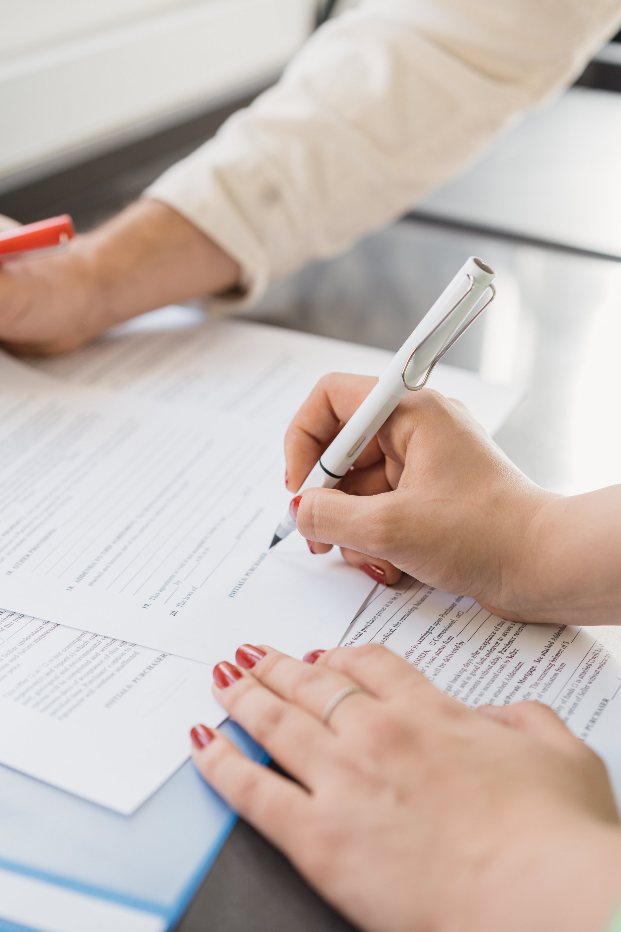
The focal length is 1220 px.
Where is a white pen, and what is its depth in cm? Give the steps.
Pixel: (401, 374)
Endpoints: (270, 544), (488, 268)
Size in the image = sqrt((488 - 270)**2 + (544 - 268)**2) = 352 px
True size ~ 12.3 cm
Distance from the camera = focal length * true size / size in the image = 1220 * 12.3 / 352 = 42.6 cm
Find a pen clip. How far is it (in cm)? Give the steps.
Pixel: (451, 340)
Endpoints: (405, 386), (490, 283)
Size in the image = sqrt((490 - 405)**2 + (386 - 283)**2) = 134 px
True size ~ 4.7 cm
Distance from the camera = focal length * true size / size in the image = 1220 * 4.7 / 134 = 42.8 cm
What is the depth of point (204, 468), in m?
0.512
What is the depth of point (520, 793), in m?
0.351
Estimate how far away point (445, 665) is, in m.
0.408
